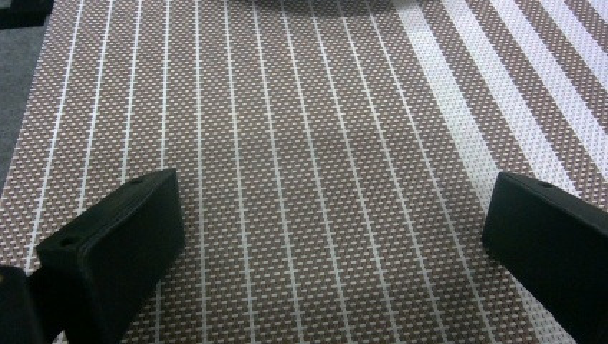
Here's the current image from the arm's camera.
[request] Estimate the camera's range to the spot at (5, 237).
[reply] 3.7 inches.
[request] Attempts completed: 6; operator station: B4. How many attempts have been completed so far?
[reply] 6 attempts have been completed.
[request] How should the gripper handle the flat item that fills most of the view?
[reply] Pinch it gently at an edge and lift slowly so it doesn't snag or crease.
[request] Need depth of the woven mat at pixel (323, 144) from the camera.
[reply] 4.3 inches.
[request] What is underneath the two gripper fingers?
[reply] A striped woven mat
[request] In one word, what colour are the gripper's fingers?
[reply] Black
